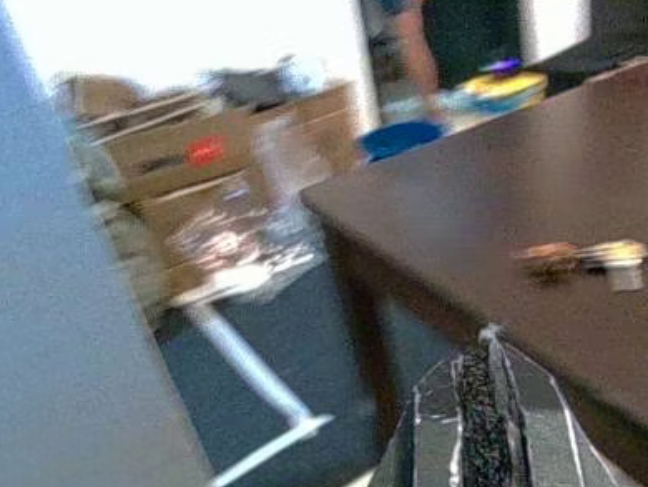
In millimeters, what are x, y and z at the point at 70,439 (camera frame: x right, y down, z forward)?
(-148, 116, 408)

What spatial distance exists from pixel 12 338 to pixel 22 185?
0.272 ft

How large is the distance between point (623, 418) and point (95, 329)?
29.0cm

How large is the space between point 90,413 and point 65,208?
12.3 centimetres

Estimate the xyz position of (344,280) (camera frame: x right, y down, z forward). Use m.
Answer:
(0.021, 0.035, 0.656)

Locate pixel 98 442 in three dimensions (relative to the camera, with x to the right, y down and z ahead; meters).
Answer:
(-0.135, 0.120, 0.416)

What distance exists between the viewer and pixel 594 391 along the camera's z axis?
0.330m

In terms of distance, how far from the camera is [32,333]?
38.1 centimetres

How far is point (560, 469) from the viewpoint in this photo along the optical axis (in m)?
0.072

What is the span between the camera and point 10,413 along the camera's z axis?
0.388 m

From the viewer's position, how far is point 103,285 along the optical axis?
0.392 metres

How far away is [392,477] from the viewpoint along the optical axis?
77mm

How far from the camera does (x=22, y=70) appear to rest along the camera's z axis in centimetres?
34.7

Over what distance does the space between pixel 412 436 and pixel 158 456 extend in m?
0.390

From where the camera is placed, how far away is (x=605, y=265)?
0.423m

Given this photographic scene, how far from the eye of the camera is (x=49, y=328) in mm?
385

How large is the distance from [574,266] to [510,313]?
0.065 metres

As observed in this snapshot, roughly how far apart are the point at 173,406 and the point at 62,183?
0.502 ft
